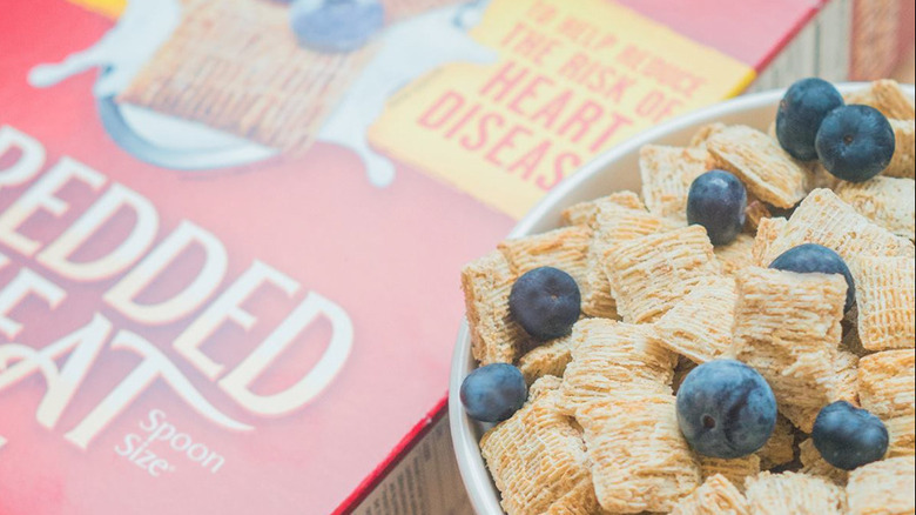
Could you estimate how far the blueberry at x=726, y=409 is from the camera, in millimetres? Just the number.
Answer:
255
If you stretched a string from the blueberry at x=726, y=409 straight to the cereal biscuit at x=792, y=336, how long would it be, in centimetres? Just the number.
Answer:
1.7
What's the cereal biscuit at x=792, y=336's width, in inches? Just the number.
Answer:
0.7
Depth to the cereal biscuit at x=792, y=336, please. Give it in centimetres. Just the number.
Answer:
26.1
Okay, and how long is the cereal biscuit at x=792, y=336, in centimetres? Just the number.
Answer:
2.6
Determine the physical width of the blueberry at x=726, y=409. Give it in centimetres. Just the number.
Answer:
1.6
